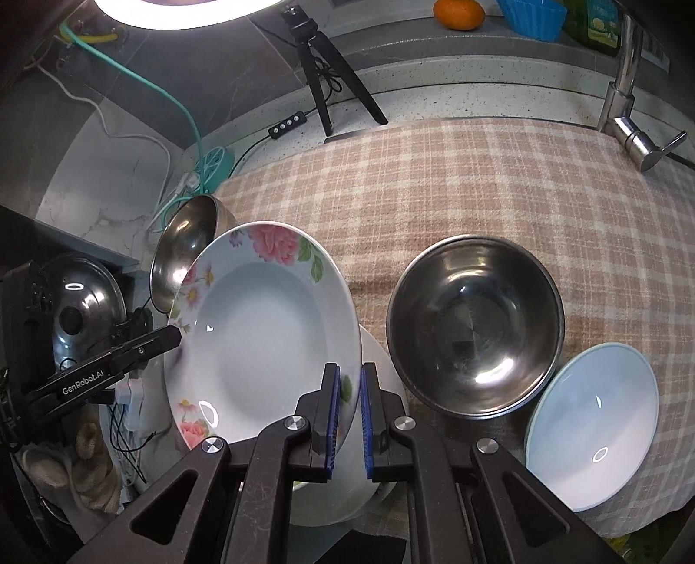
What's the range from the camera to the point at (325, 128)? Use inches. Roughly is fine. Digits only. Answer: 13
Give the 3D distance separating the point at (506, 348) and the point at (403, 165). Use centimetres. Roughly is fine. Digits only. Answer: 20
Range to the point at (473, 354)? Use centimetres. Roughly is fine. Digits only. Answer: 18
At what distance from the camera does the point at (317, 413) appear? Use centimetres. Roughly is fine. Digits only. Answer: 9
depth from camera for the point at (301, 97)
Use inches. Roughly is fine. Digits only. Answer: 14
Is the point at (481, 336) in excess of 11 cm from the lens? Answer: Yes
